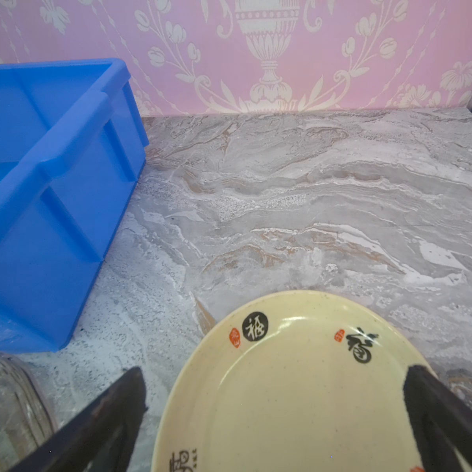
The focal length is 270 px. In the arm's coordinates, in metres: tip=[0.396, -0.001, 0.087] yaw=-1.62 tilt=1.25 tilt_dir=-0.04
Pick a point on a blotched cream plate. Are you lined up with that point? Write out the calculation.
Blotched cream plate: at (285, 399)
Going straight down, the gripper lands at: (277, 430)
Error right in the image ~ 0.005 m
Error up in the image ~ 0.014 m
Image right, in the arm's axes = (cos(yaw), sin(yaw)) = (cos(-1.62), sin(-1.62)) = (-0.049, -0.999)
Image up, in the arm's axes = (-sin(yaw), cos(yaw)) = (0.999, -0.049)
Move = error right * image right + error up * image up = 0.005 * (-0.049, -0.999) + 0.014 * (0.999, -0.049) = (0.014, -0.006) m
Target = tip + move = (0.396, -0.001) + (0.014, -0.006) = (0.410, -0.007) m
Distance to move = sqrt(0.014**2 + (-0.006)**2) = 0.015 m
Lined up (within 0.02 m)? 0.015 < 0.02, so yes
